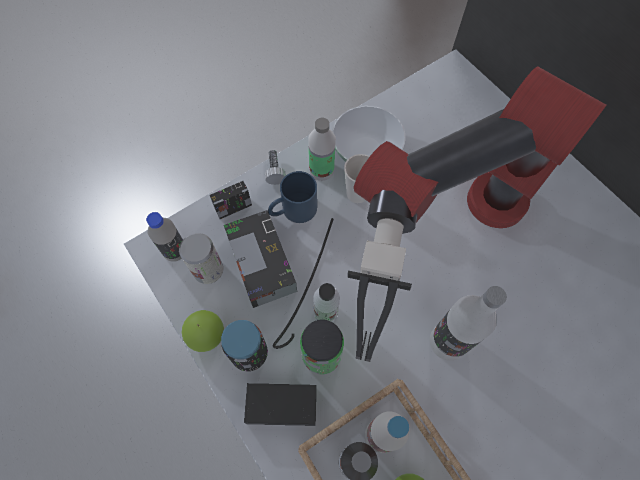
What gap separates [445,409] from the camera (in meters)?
0.961

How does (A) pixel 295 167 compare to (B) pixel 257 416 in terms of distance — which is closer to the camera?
(B) pixel 257 416

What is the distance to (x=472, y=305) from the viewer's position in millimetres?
803

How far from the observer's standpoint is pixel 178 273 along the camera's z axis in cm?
107.4

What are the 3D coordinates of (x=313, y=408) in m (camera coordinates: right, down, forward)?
(-0.012, 0.310, 0.922)

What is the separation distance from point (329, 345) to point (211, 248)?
0.970ft

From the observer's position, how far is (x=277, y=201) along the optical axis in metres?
1.055

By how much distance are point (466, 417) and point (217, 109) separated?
161.0 centimetres

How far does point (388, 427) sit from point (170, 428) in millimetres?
1072

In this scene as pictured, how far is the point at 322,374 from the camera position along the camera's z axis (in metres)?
0.981

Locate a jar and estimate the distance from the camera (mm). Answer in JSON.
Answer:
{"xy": [244, 345], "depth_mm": 887}

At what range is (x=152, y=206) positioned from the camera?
6.258ft

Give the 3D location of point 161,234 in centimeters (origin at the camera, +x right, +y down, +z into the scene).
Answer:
(-30.9, -1.1, 97.8)

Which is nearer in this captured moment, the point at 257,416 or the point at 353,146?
the point at 257,416

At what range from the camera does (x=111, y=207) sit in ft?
6.250

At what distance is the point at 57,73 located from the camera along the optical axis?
2175 millimetres

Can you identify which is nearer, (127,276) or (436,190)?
(436,190)

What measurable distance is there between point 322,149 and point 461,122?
1.324 feet
